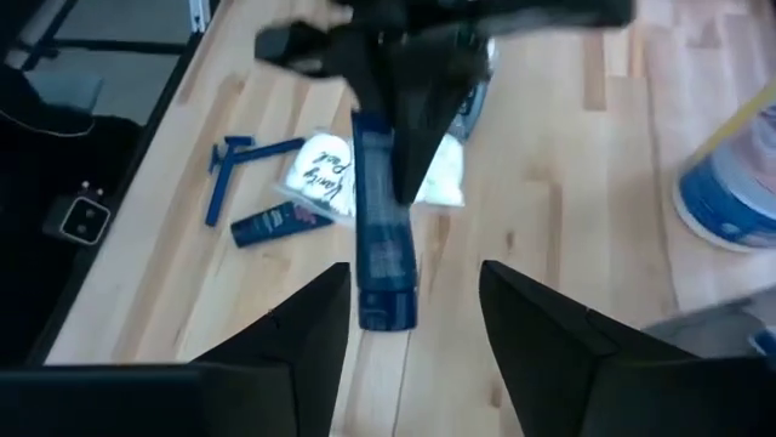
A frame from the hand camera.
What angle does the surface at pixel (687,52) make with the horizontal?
roughly 0 degrees
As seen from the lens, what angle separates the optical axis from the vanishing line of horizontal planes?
roughly 66 degrees
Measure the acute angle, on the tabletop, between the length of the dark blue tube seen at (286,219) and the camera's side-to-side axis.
roughly 18 degrees
